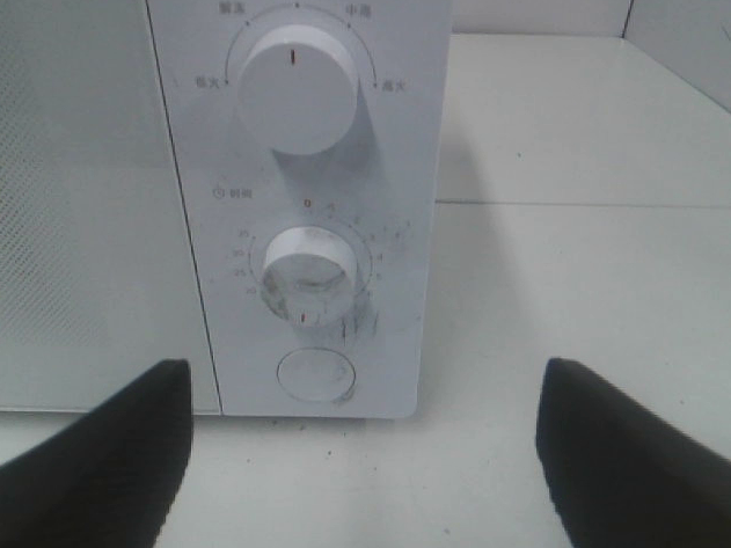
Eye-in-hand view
Camera distance of pixel (487,238)? Roughly is fine.
Answer: 454 millimeters
Camera distance of pixel (426,446)? Roughly is fine.
Answer: 291 millimeters
Camera distance of pixel (490,377)? Roughly is fine.
Answer: 330 millimeters
